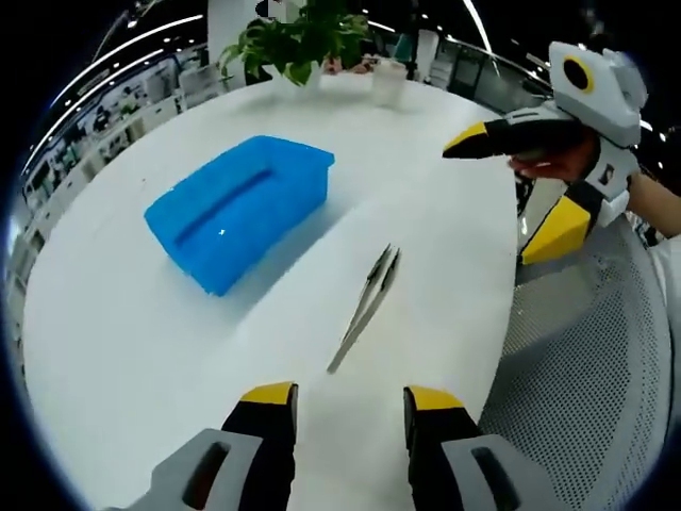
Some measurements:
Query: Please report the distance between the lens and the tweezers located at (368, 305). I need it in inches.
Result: 6.8
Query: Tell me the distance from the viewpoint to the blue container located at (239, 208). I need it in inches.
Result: 8.4
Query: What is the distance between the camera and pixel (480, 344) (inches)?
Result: 6.4
